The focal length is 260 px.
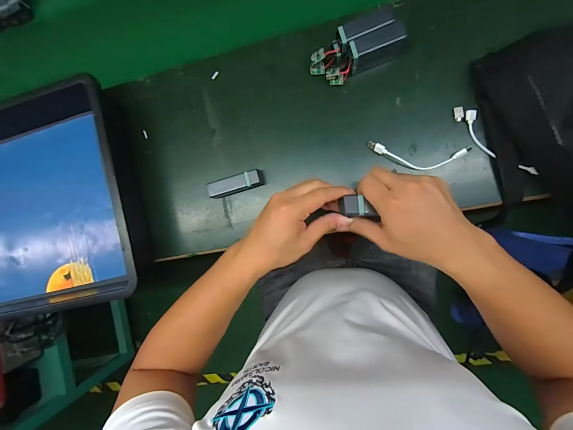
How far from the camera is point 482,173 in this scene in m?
0.389

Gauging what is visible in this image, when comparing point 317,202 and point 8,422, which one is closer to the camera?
point 317,202

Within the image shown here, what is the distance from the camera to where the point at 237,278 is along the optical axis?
317 millimetres

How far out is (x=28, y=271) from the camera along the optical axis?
52.5 centimetres

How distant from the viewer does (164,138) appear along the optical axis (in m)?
0.476

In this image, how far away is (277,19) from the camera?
85.6 cm

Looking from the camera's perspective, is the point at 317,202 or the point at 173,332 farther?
the point at 173,332

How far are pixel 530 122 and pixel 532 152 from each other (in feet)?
0.150

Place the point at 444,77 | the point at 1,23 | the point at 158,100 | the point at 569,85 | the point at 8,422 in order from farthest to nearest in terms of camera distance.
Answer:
the point at 8,422 > the point at 1,23 > the point at 158,100 > the point at 444,77 > the point at 569,85

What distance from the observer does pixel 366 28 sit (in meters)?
0.358

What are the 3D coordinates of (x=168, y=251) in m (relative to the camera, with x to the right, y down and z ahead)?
(-0.213, 0.066, 0.471)

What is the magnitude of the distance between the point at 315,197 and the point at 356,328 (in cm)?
15.8

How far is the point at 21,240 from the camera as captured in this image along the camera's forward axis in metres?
0.527

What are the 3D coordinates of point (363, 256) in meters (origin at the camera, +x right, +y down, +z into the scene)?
(0.180, 0.097, 0.609)

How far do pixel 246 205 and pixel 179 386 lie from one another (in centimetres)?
27.7

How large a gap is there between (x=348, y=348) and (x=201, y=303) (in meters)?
0.185

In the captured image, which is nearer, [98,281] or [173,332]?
[173,332]

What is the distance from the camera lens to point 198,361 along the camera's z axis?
14.28 inches

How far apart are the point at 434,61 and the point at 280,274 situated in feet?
1.556

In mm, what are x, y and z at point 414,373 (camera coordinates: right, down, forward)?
(112, 139, 229)

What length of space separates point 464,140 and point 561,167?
4.58 inches

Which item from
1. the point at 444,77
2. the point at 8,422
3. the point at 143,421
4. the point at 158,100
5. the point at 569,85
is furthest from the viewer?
the point at 8,422

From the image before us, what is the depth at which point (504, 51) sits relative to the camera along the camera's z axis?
13.66 inches
